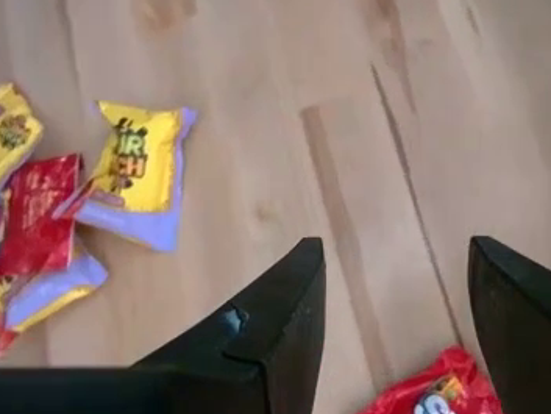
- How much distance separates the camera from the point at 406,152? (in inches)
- 9.6 inches
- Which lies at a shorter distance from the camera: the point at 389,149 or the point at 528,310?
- the point at 528,310
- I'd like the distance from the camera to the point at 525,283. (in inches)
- 3.0 inches
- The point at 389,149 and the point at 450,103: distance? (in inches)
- 1.5 inches
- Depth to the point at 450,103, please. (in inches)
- 9.4 inches
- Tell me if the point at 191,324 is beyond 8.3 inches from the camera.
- yep
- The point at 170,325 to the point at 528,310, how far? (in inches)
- 9.3 inches
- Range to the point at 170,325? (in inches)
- 11.2 inches
